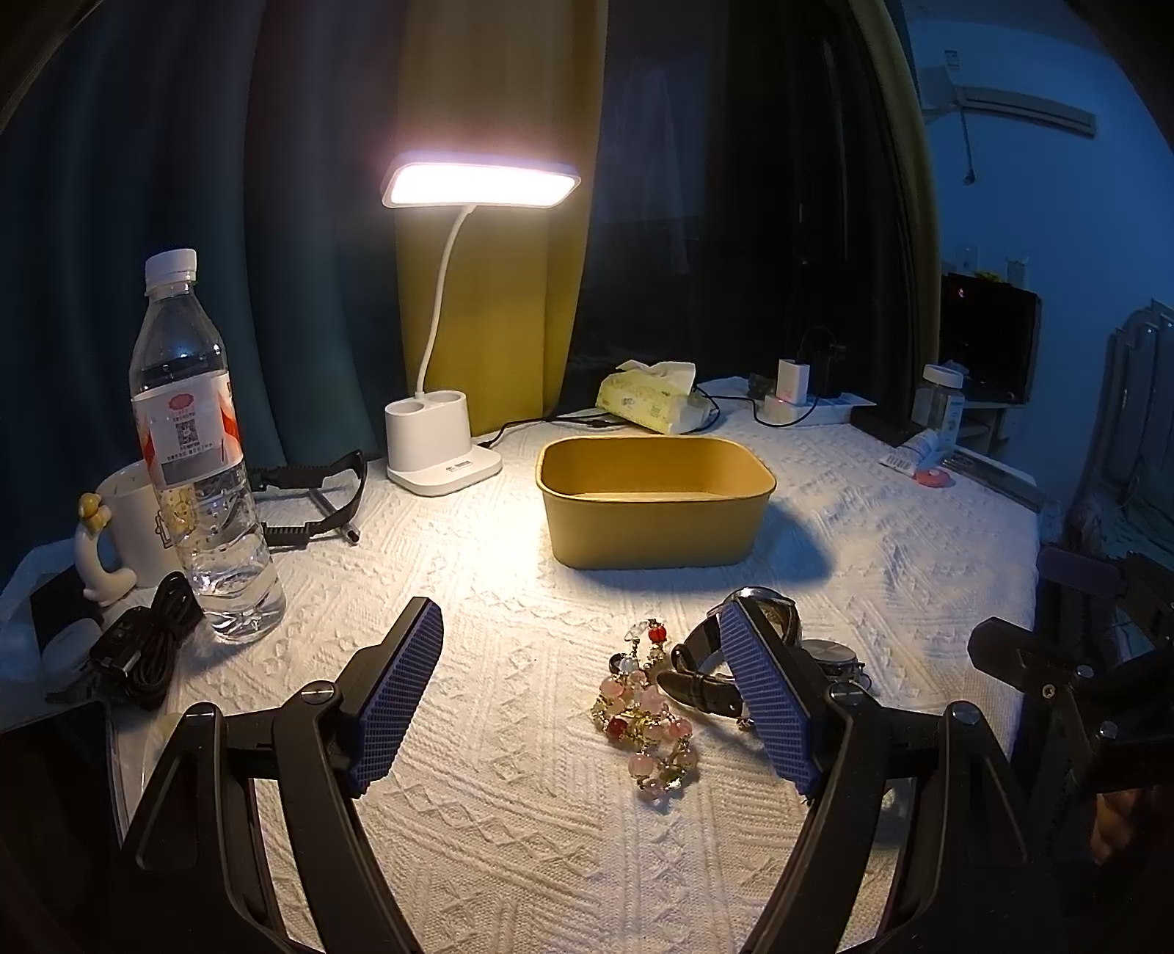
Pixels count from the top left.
Q1. Would you say the yellow box near (633, 514) is narrower than 0.3 m? Yes or no?
A1. yes

Q2. Horizontally in the photo, is the path from the yellow box near (633, 514) to the lamp near (434, 459) to the right or to the left?
A2. left

Q3. Quick one: is the lamp near (434, 459) farther from the lens than the yellow box near (633, 514), or closer?
A3. farther

